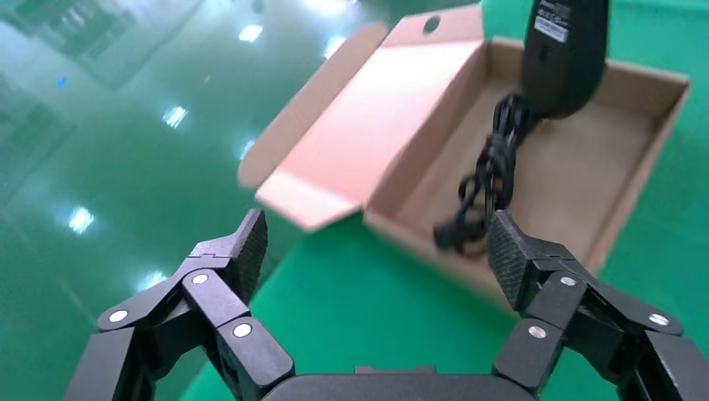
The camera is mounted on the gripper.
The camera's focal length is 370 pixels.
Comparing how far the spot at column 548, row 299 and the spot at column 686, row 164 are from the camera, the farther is the spot at column 686, row 164.
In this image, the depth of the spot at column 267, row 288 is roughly 0.402m.
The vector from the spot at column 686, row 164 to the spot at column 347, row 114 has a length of 0.354m.
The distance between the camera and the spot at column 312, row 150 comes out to 0.462m.
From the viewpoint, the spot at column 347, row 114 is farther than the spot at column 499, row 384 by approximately 0.401m.
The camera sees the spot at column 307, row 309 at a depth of 0.377m.
